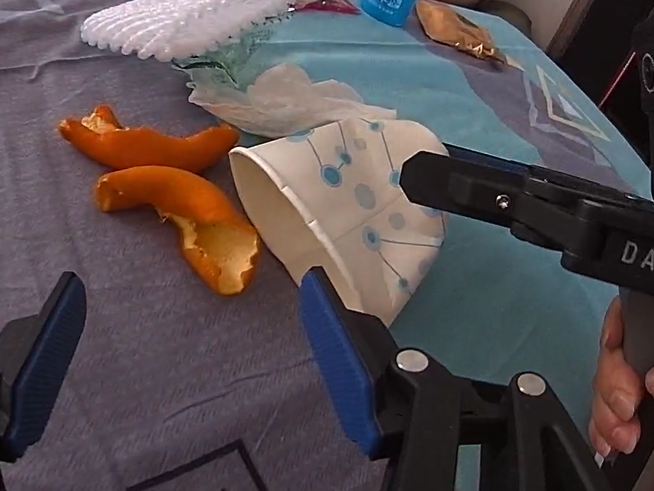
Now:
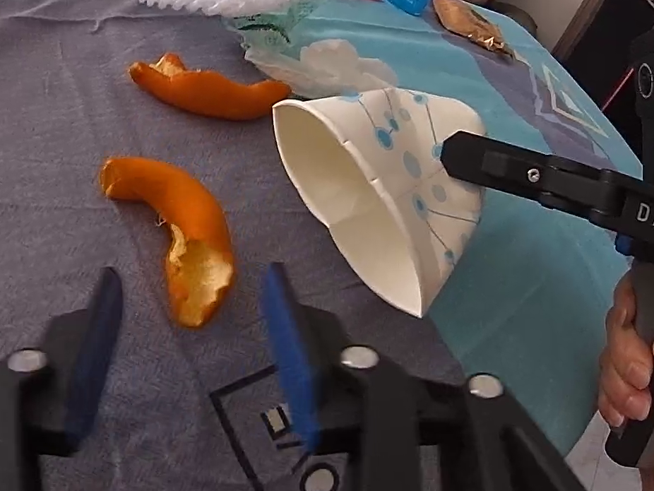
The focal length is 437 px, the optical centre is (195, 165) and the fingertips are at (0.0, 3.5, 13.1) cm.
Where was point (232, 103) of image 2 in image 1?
[168, 159]
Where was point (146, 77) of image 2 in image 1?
[75, 135]
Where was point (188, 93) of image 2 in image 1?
[118, 152]
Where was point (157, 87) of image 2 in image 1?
[87, 146]
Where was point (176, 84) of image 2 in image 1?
[106, 142]
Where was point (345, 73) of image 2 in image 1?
[300, 99]
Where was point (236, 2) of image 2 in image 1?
[162, 45]
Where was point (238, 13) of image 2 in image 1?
[169, 56]
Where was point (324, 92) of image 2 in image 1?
[276, 126]
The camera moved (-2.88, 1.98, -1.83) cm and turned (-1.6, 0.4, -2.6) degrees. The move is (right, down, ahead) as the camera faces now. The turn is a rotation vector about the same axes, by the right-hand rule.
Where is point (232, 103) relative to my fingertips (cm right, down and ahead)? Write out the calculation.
In image 1: (168, 159)
Lens distortion: small
Corrected for the turn = (168, 159) rotated by (1.6, -0.4, 2.6) degrees = (165, 145)
Parallax in x = 165 - 232 = -67 px
Pixels from centre = 165 - 195 = -30 px
Depth = (focal length · move right - pixels from centre · move ahead) / parallax = (437 · (-2.88) - (-30) · (-1.83)) / (-67) = (-1258.56 - 54.9) / (-67) = -1313.46 / (-67) = 19.6 cm
Right of the camera = (x - centre x) · depth / focal length = (232 - 195) · 19.6 / 437 = 1.7 cm
Down from the camera = (y - centre y) · depth / focal length = (103 - 165) · 19.6 / 437 = -2.8 cm
From the fingertips = (right, down, depth) - fingertips = (1.7, -2.8, 19.6) - (0.0, 3.5, 13.1) = (1.7, -6.3, 6.5) cm
If I closed now, would that point be between the fingertips? no
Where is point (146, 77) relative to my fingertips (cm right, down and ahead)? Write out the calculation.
In image 1: (75, 135)
Lens distortion: small
Corrected for the turn = (75, 135) rotated by (1.6, -0.4, 2.6) degrees = (73, 117)
Parallax in x = 73 - 146 = -73 px
Pixels from centre = 73 - 195 = -122 px
Depth = (focal length · move right - pixels from centre · move ahead) / parallax = (437 · (-2.88) - (-122) · (-1.83)) / (-73) = (-1258.56 - 223.26) / (-73) = -1481.82 / (-73) = 20.3 cm
Right of the camera = (x - centre x) · depth / focal length = (146 - 195) · 20.3 / 437 = -2.3 cm
Down from the camera = (y - centre y) · depth / focal length = (77 - 165) · 20.3 / 437 = -4.1 cm
From the fingertips = (right, down, depth) - fingertips = (-2.3, -4.1, 20.3) - (0.0, 3.5, 13.1) = (-2.3, -7.6, 7.2) cm
If I closed now, would that point be between the fingertips? no
